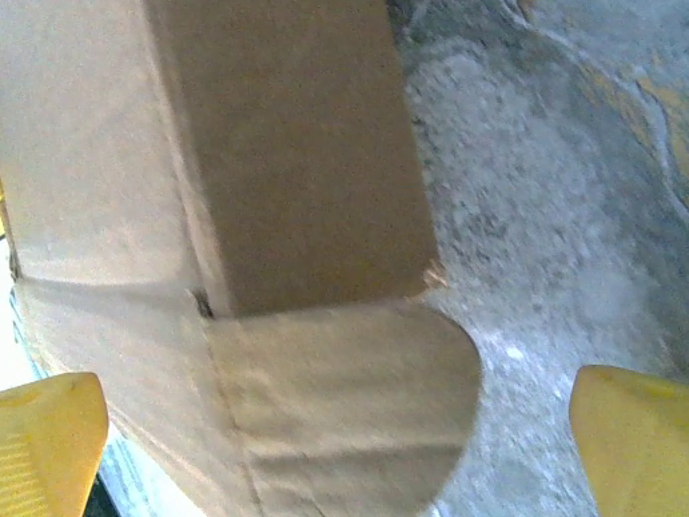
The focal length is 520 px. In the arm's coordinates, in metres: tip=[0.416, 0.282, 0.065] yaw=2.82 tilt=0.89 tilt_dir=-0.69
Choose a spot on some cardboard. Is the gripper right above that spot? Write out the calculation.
Cardboard: at (184, 66)
Where the gripper would land: (338, 394)
Offset right in the picture ≈ -0.016 m
Offset up in the picture ≈ 0.058 m
Picture right, in the arm's axes = (cos(yaw), sin(yaw)) = (cos(2.82), sin(2.82)) = (-0.949, 0.316)
Picture up, in the arm's axes = (-sin(yaw), cos(yaw)) = (-0.316, -0.949)
Move = offset right × picture right + offset up × picture up = -0.016 × (-0.949, 0.316) + 0.058 × (-0.316, -0.949) = (-0.003, -0.060) m
New position = tip + move = (0.416, 0.282) + (-0.003, -0.060) = (0.413, 0.222) m
Distance to move = √((-0.003)² + (-0.060)²) = 0.060 m
Lined up (within 0.02 m)? 0.060 ≥ 0.02, so no
